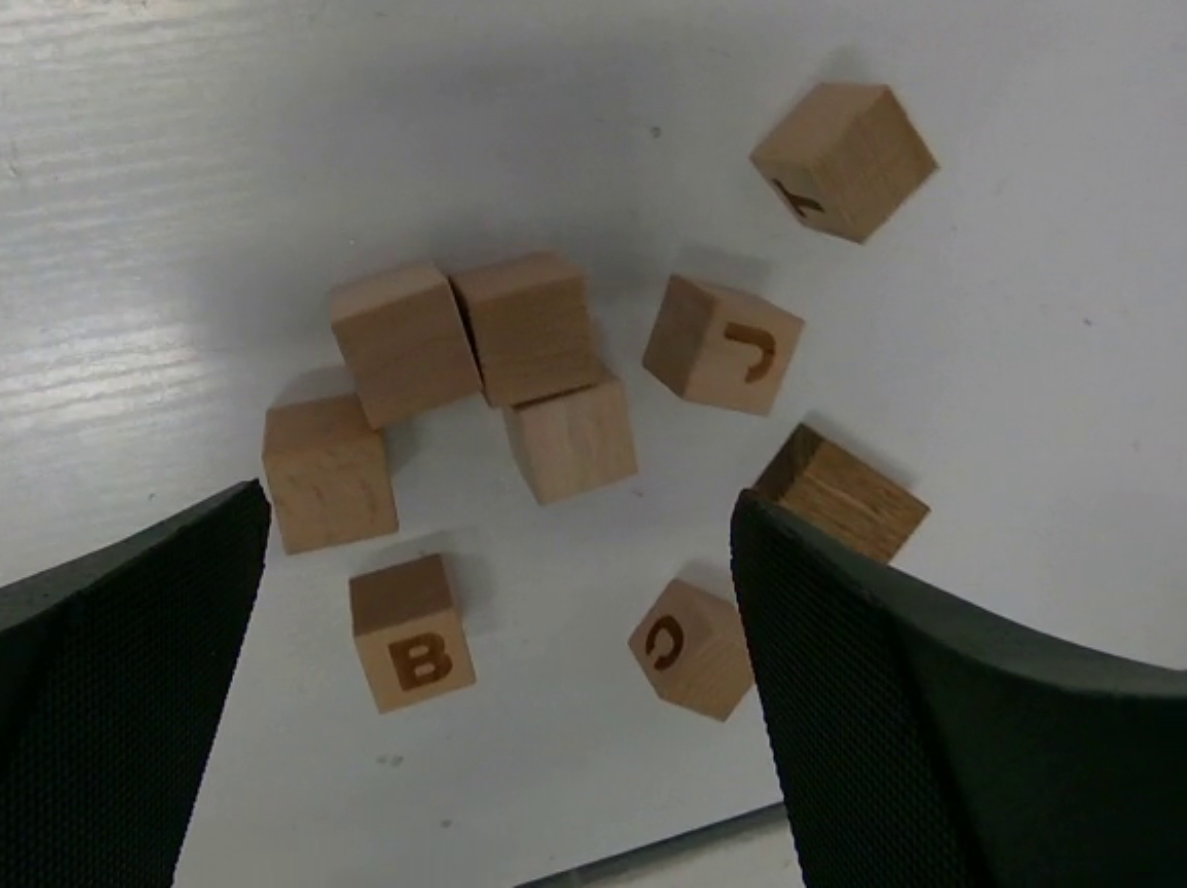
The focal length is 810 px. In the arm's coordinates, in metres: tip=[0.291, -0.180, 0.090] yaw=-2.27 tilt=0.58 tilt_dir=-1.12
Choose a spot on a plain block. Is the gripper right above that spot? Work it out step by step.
Plain block: at (326, 461)
Spot straight below the gripper: (445, 391)
Error right in the picture ~ -0.031 m
Error up in the picture ~ -0.016 m
Picture right, in the arm's axes = (cos(yaw), sin(yaw)) = (cos(-2.27), sin(-2.27)) = (-0.644, -0.765)
Picture up, in the arm's axes = (-sin(yaw), cos(yaw)) = (0.765, -0.644)
Move = error right * picture right + error up * picture up = -0.031 * (-0.644, -0.765) + (-0.016) * (0.765, -0.644) = (0.008, 0.034) m
New position = tip + move = (0.291, -0.180) + (0.008, 0.034) = (0.299, -0.146) m
Length of the move = sqrt(0.008**2 + 0.034**2) = 0.035 m
Lined up (within 0.02 m)? 0.035 >= 0.02, so no
